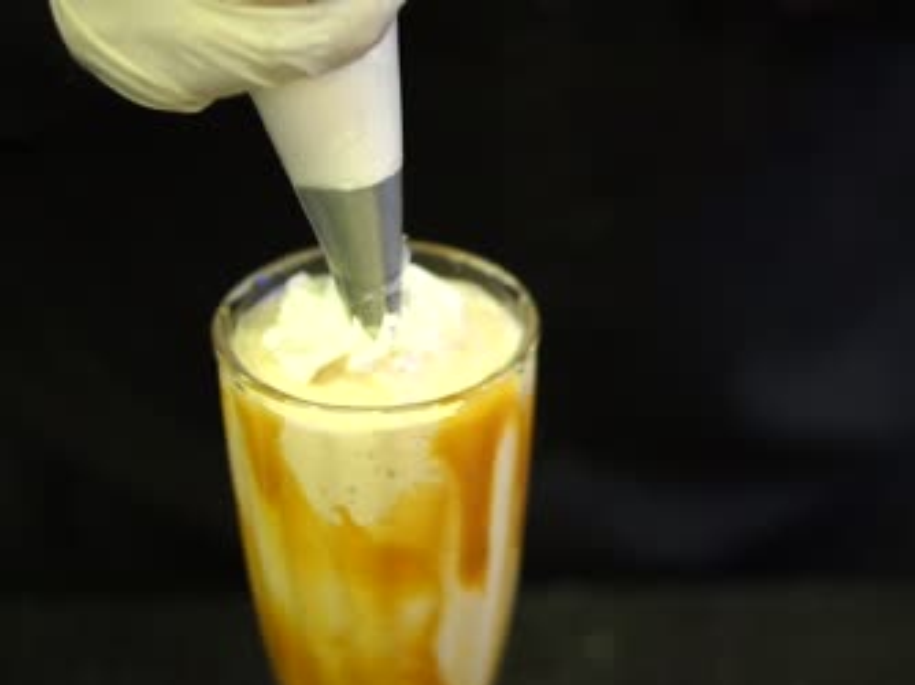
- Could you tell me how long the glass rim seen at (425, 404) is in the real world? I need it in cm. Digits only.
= 8.5
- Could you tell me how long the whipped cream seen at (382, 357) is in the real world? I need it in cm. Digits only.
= 7.3
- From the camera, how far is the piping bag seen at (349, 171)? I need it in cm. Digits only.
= 69.2
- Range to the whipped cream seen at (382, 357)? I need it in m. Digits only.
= 0.737
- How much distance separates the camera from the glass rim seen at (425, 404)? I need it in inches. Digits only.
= 28.4
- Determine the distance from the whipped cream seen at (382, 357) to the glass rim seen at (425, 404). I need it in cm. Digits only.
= 2.2
